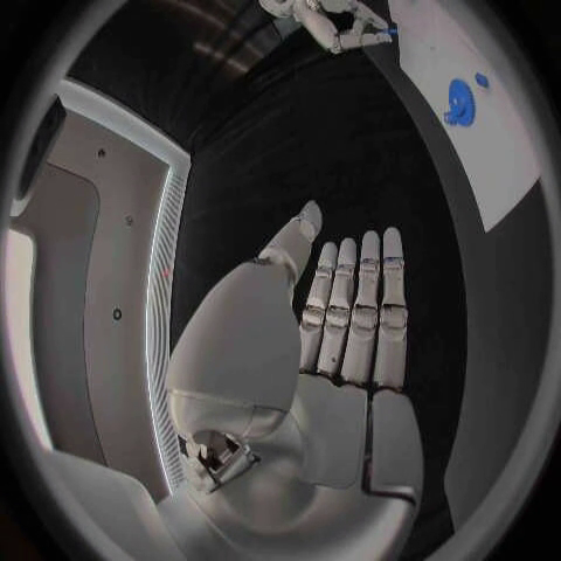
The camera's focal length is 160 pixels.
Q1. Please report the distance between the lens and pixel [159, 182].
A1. 1.057 m.

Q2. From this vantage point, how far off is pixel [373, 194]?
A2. 0.502 m.

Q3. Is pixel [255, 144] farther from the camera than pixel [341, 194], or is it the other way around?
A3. Pixel [255, 144].

